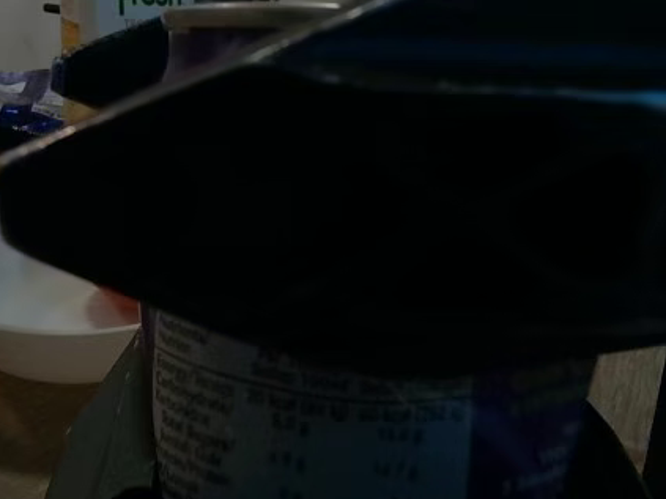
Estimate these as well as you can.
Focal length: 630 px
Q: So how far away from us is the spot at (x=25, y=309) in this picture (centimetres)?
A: 30.1 centimetres
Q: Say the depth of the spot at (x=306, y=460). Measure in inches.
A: 2.2 inches
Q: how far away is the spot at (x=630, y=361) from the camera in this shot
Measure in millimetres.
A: 389 millimetres
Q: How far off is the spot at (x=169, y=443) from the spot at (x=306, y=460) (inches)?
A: 0.6 inches
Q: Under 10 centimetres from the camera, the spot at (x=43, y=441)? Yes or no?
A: no
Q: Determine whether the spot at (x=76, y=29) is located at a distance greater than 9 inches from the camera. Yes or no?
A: yes
